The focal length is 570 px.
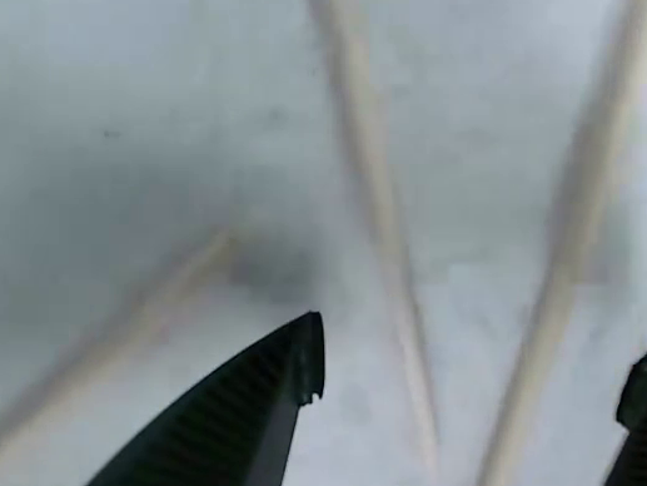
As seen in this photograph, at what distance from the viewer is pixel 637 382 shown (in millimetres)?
107

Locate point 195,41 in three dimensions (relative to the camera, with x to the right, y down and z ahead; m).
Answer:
(-0.027, -0.043, 0.125)

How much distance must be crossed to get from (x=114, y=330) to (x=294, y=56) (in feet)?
0.255

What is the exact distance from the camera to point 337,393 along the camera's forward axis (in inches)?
5.80

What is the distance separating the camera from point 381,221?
0.137 meters

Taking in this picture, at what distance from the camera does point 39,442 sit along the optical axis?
0.148 meters

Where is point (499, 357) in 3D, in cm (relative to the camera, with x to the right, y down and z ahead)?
(4.6, 3.0, 14.6)

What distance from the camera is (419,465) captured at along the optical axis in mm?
153

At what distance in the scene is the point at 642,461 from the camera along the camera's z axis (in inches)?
3.40

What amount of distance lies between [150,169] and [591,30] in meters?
0.103

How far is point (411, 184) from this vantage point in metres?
0.135

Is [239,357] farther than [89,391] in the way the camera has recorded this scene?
No

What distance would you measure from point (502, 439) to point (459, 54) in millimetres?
100

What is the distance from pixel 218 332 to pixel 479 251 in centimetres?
6.8

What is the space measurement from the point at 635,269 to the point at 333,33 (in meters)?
0.093

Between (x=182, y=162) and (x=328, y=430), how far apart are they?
78mm

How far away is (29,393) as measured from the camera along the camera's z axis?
0.475ft

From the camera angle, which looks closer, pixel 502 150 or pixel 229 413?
pixel 229 413

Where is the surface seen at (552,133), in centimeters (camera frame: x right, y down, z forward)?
(5.3, -2.5, 13.2)

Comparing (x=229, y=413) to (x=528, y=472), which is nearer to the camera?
(x=229, y=413)

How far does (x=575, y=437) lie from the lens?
5.99 inches
